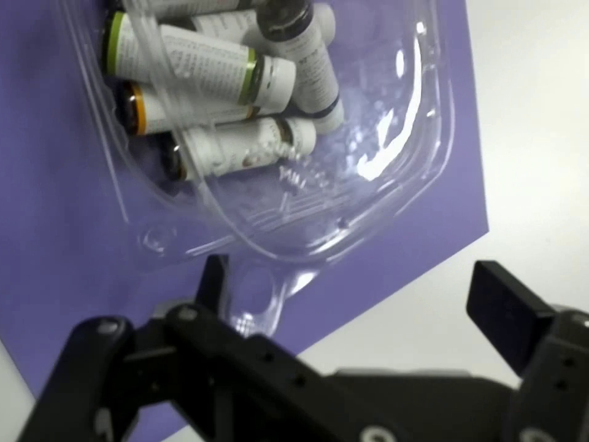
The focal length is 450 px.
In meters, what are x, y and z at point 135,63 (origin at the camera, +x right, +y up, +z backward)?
(-0.062, 0.061, -0.171)

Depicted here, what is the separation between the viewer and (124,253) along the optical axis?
219 millimetres

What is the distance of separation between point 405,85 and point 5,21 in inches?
8.66

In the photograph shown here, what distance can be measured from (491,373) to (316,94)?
32.3 centimetres

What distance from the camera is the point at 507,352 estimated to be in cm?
14.0

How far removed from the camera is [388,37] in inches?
10.88

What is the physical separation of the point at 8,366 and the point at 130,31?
0.524 ft

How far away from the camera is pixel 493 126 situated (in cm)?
34.6

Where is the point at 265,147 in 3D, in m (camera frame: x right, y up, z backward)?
(-0.014, 0.036, -0.219)

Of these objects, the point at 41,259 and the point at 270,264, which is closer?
the point at 41,259

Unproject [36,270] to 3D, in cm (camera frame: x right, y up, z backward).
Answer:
(-11.8, -2.3, -19.9)

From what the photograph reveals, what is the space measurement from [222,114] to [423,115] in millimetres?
159

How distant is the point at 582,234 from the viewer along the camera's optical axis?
0.447 metres

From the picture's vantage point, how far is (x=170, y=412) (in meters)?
0.249

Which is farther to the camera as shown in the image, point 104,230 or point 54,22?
point 104,230

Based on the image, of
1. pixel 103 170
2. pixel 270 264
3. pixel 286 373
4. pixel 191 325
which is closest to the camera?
pixel 286 373

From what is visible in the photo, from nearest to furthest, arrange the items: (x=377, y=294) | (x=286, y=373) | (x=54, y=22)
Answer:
(x=286, y=373)
(x=54, y=22)
(x=377, y=294)

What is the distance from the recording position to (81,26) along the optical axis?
18.9 centimetres

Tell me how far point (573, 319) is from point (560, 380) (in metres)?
0.037

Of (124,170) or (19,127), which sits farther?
(124,170)

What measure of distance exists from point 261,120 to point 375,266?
0.142 meters

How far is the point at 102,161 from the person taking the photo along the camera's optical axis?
0.205m

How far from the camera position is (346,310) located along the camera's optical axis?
305mm
